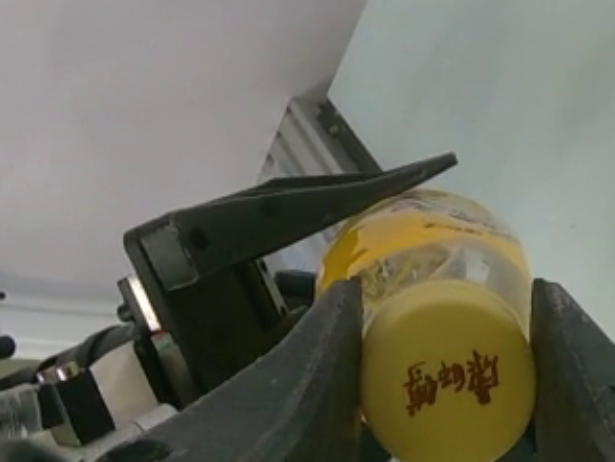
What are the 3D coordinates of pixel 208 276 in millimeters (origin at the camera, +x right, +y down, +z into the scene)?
(-29, 14, 261)

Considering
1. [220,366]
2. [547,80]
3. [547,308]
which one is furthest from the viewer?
[547,80]

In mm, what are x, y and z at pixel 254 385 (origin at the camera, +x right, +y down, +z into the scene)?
(-6, 18, 98)

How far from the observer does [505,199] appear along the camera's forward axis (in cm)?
58.4

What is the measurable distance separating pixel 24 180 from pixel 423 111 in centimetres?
40.0

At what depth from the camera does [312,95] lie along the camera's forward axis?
0.881 meters

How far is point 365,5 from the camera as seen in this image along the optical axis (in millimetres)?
837

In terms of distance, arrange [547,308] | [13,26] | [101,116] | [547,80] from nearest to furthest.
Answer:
[547,308]
[547,80]
[13,26]
[101,116]

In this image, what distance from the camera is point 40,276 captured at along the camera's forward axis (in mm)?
919

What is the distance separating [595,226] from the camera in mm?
507

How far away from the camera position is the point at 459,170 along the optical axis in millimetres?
634

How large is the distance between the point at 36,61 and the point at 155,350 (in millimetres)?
578

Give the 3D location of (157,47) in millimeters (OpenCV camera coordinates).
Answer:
(-137, -173, 796)

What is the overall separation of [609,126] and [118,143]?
51.1 cm

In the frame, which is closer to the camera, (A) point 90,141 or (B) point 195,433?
(B) point 195,433

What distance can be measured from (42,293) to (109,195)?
0.457 feet

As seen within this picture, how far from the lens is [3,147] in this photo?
0.810m

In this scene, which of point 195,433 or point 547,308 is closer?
point 195,433

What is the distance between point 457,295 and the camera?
128mm

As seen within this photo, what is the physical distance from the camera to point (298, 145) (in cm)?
85.9

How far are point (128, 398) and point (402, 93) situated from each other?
0.521 m

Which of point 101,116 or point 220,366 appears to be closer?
point 220,366

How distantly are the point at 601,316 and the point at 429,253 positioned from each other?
1.237 ft
